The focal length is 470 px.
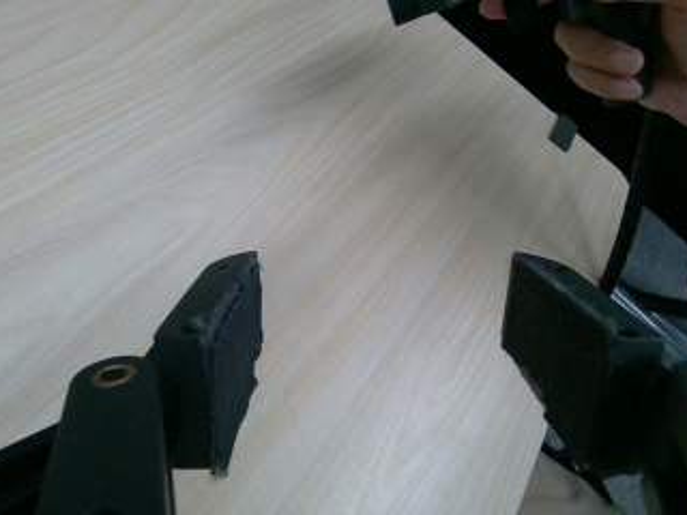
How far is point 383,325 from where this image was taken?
0.864 feet

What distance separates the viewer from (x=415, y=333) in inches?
10.59

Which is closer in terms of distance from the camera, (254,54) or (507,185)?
(254,54)

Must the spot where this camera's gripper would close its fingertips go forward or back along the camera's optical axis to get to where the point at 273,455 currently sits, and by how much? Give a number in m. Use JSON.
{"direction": "forward", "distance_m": 0.098}

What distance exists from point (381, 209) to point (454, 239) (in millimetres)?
55

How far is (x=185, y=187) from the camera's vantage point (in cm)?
25.6

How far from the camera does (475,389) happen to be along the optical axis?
0.267 meters

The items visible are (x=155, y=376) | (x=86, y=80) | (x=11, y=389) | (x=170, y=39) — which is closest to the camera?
(x=155, y=376)

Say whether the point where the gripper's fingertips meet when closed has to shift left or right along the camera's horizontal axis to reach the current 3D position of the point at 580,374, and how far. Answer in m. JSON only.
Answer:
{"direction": "right", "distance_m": 0.029}

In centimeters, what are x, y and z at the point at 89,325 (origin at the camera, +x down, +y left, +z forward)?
(3.0, 11.4, 20.8)

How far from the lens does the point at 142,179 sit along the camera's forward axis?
249 mm

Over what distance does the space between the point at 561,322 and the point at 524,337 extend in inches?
0.48

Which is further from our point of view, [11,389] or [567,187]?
[567,187]

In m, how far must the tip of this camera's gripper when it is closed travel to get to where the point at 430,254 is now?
0.193

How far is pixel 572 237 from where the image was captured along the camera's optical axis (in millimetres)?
361

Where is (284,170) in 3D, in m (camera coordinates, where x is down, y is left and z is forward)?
(-0.053, 0.036, 0.287)

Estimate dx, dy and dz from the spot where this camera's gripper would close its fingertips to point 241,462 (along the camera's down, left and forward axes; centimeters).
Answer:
(8.4, 5.5, 9.3)

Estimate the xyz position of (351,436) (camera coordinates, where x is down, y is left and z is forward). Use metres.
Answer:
(0.088, -0.004, 0.229)

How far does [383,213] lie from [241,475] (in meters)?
0.172

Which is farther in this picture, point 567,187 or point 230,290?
point 567,187

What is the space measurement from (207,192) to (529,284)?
0.681 feet

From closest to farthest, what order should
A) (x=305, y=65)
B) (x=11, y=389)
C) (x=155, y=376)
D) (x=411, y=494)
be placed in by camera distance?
(x=155, y=376) → (x=11, y=389) → (x=411, y=494) → (x=305, y=65)

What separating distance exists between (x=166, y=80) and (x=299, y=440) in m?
0.223

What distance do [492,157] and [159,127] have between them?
246 mm

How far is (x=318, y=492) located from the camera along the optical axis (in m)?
0.212

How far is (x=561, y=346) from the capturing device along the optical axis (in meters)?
0.080

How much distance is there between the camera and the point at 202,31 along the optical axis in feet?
1.030
